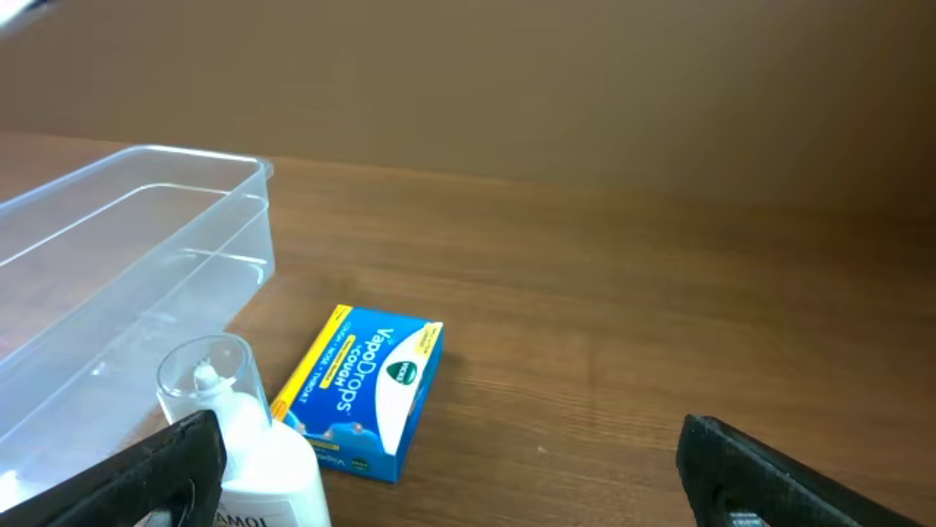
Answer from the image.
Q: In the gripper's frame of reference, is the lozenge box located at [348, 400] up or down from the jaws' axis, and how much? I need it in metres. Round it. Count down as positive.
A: 0.12
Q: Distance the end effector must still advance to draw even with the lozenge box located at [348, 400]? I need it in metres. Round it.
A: 0.15
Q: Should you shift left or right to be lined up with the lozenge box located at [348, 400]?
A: left
